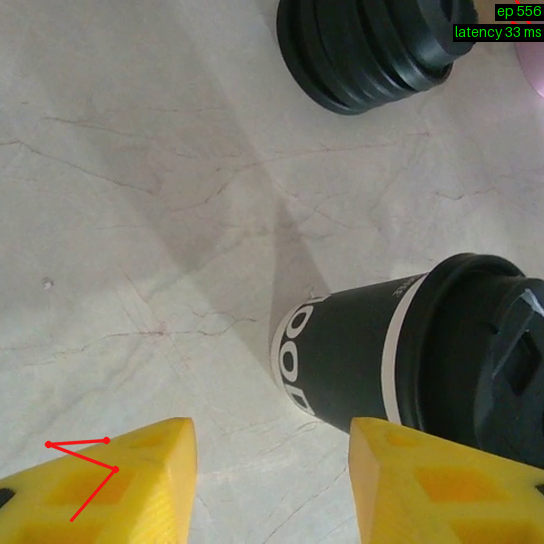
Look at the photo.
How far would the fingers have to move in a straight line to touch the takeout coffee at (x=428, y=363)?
73 mm.
